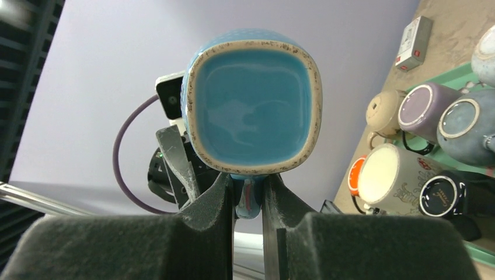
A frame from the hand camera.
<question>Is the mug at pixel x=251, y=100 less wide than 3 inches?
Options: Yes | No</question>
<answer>Yes</answer>
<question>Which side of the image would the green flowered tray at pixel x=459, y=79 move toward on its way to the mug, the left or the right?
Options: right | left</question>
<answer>left</answer>
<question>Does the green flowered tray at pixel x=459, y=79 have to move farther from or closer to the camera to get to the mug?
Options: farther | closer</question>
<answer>closer</answer>
